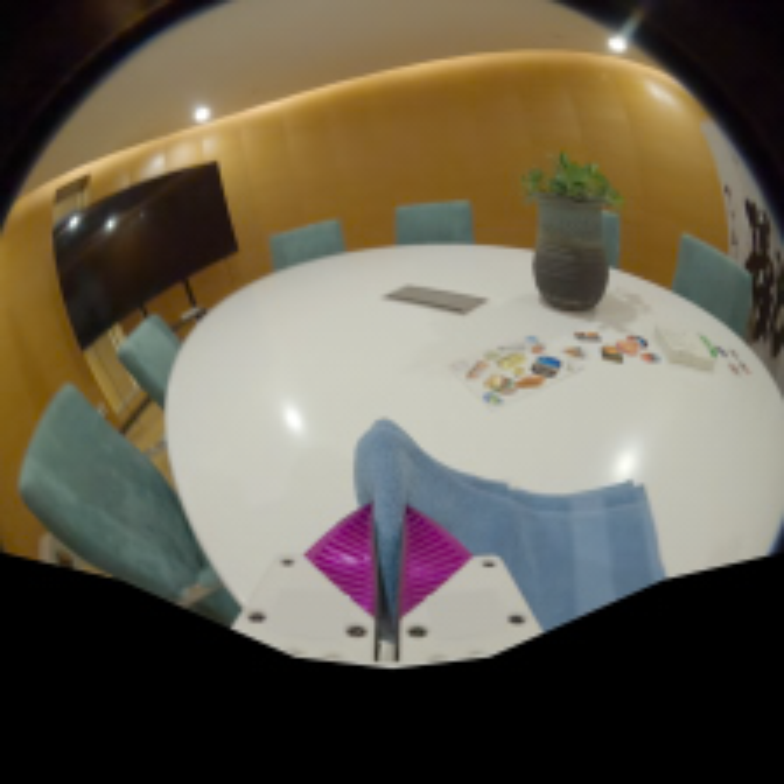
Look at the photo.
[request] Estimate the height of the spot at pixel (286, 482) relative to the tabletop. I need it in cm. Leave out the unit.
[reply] 0.0
